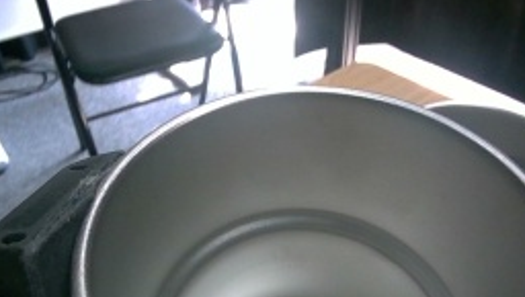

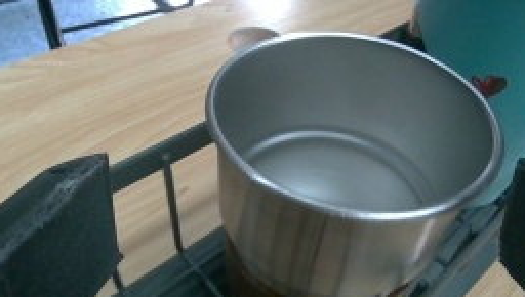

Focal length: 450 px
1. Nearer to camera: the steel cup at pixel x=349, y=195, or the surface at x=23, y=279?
surface at x=23, y=279
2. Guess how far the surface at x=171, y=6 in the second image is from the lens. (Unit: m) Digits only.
1.644
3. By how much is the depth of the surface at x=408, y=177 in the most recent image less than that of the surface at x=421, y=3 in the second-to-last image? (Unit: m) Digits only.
1.265
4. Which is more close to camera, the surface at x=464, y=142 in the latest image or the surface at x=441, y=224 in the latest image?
surface at x=441, y=224 in the latest image
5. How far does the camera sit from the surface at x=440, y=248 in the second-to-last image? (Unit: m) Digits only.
0.091
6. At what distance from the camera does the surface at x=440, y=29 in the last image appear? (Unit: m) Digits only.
0.156
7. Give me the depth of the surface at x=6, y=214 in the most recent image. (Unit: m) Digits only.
0.070
